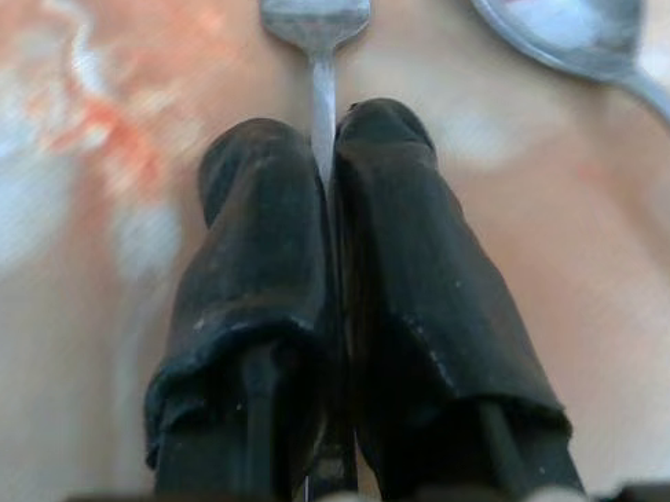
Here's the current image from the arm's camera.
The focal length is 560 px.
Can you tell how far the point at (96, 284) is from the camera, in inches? The camera is 3 in from the point at (96, 284).
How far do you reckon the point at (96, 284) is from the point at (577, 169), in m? Just about 0.09 m.
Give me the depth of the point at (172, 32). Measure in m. Estimated at 0.11 m.
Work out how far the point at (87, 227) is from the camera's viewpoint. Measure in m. Around 0.09 m.
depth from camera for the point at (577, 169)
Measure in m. Approximately 0.10 m.
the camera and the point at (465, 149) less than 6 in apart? Yep
